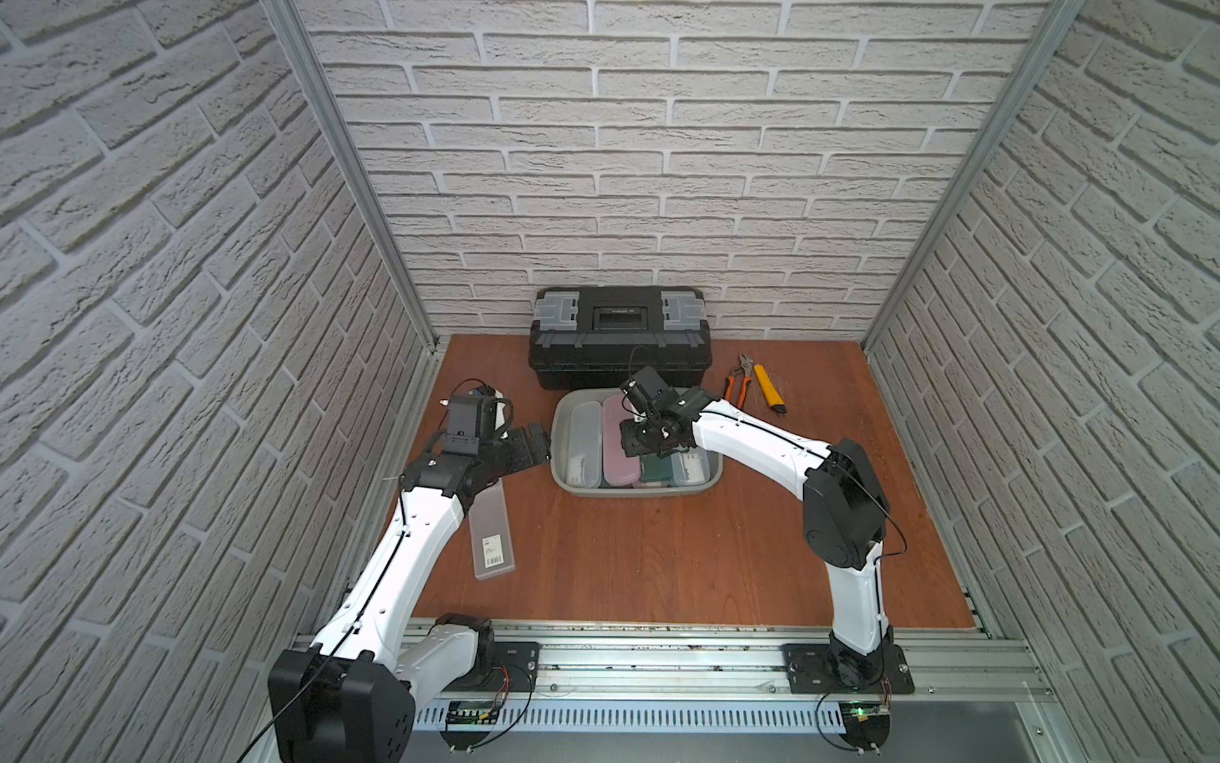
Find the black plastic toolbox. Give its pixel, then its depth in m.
(629, 335), 0.998 m
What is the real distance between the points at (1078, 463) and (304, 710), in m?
1.000
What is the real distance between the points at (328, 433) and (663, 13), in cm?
91.6
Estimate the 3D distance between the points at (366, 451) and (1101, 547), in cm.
128.4
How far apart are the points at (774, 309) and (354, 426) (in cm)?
101.5
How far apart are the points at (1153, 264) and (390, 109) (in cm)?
117.6
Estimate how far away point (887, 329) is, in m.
1.189
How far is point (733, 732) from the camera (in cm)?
70.6
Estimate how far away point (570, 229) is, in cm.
102.5
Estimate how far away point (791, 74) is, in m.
0.786
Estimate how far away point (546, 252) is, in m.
1.070
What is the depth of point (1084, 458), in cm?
67.7
